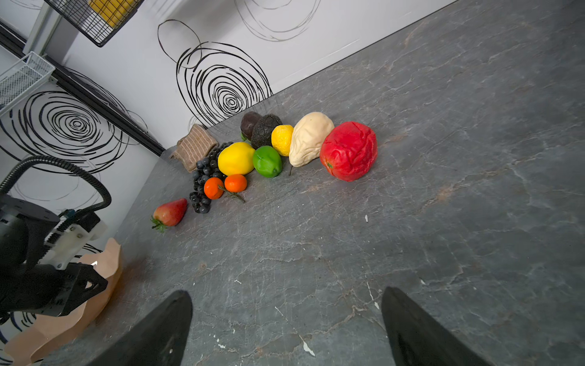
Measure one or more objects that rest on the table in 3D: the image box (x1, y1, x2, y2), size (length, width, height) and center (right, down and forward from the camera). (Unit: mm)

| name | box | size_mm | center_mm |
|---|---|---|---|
| red pomegranate | [320, 121, 378, 181] | [70, 46, 67] | [80, -31, 277] |

